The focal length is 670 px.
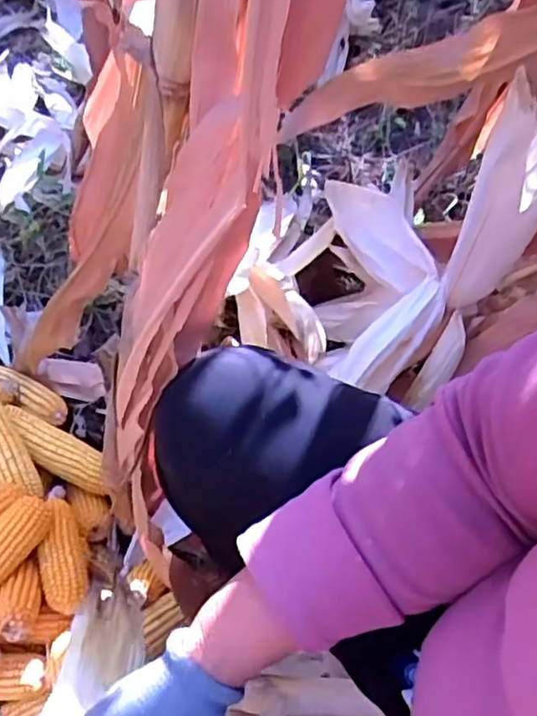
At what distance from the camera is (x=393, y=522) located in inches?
13.94

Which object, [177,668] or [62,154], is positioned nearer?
[177,668]

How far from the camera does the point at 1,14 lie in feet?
4.700

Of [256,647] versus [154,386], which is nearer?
[256,647]

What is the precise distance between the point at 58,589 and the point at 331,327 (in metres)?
0.434

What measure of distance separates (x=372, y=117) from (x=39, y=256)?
67.6cm

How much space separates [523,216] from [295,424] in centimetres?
33.4

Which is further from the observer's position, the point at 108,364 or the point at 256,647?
the point at 108,364

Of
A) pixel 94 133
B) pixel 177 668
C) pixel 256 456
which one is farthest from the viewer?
pixel 94 133

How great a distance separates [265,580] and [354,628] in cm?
5.9

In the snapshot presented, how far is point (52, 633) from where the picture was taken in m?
0.706

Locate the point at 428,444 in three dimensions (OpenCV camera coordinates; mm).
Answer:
(87, 47, 360)

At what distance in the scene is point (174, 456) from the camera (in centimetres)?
44.4

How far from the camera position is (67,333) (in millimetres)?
725

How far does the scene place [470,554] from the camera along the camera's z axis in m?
0.359

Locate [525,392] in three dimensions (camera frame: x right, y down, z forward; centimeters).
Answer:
(12.2, 1.7, 31.9)

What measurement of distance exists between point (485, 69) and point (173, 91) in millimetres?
576

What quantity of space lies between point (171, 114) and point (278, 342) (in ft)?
1.392

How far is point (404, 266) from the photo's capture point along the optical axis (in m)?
0.753

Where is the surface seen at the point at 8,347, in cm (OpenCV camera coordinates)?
(-38.3, -1.3, 98.3)

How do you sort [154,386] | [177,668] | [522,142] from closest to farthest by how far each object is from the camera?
[177,668] < [154,386] < [522,142]

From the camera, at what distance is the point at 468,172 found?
3.410 feet

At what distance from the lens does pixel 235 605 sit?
36.9 centimetres
